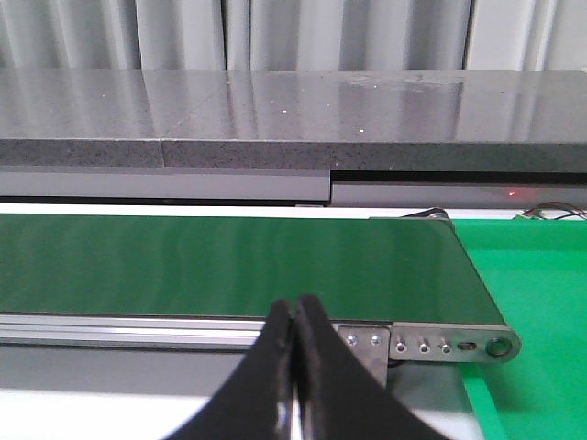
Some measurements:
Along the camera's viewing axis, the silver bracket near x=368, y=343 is 30.0 cm out.
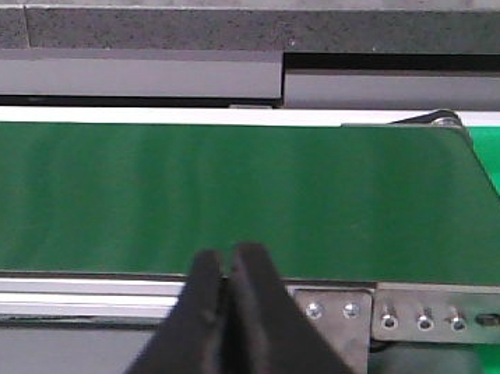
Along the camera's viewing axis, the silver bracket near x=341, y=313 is 30.0 cm out.
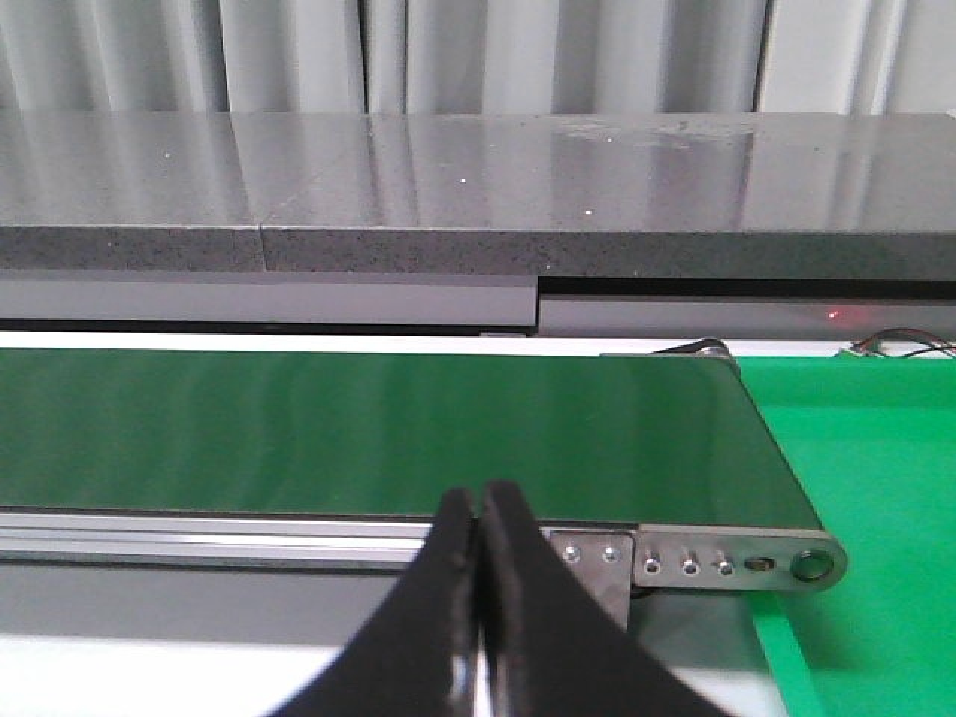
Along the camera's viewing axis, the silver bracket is 29.9 cm out.
